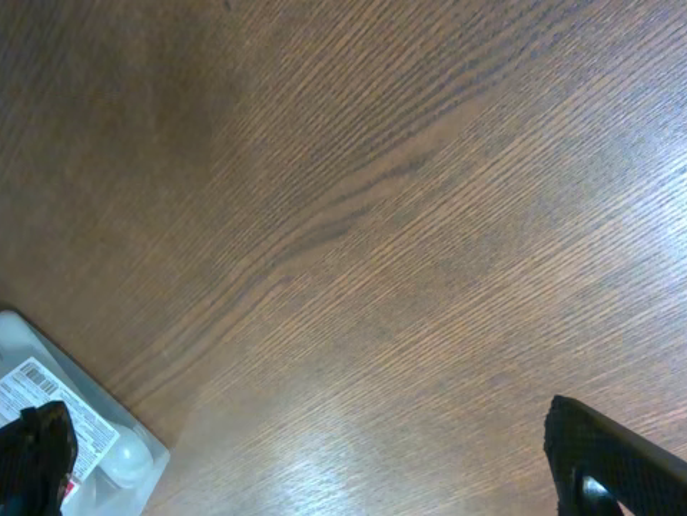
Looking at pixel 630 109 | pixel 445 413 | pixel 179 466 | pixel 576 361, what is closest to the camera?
pixel 630 109

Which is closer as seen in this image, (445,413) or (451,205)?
(451,205)

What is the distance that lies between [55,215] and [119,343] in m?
0.10

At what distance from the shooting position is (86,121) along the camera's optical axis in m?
0.25

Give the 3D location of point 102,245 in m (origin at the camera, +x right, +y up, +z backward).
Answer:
(-0.154, 0.008, -0.281)

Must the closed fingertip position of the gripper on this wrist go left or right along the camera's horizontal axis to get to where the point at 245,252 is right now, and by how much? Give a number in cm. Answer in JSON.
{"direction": "left", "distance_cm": 4.8}

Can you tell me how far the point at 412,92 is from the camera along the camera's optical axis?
0.22 meters

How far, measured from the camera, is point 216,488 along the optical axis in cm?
34.8

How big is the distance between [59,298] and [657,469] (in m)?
0.34

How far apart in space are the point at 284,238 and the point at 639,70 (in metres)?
0.18

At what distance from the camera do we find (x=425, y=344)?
26.8cm

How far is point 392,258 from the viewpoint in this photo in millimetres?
251

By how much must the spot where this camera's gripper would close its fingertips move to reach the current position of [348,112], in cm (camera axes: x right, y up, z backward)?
(1.2, 10.5, -13.2)

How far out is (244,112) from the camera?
235 mm

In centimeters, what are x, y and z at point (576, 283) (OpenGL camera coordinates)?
(11.3, -1.2, -24.0)

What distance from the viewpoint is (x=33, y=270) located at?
299 millimetres

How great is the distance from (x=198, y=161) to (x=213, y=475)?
23.8 cm

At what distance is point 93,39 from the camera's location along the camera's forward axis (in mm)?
233

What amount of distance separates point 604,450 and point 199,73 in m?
0.23

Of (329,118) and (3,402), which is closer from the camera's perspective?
(329,118)

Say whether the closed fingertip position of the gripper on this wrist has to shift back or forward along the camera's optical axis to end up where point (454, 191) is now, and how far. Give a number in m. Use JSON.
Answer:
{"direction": "forward", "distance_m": 0.138}

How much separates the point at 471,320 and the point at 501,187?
73mm

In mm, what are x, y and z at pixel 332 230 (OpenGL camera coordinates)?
(-6, 15, -251)

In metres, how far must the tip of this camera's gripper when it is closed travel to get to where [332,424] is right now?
0.22

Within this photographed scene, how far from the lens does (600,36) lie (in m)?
0.20

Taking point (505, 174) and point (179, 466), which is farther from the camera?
point (179, 466)

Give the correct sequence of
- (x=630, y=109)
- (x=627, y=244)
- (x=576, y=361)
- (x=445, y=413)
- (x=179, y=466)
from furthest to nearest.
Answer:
(x=179, y=466) > (x=445, y=413) > (x=576, y=361) > (x=627, y=244) > (x=630, y=109)
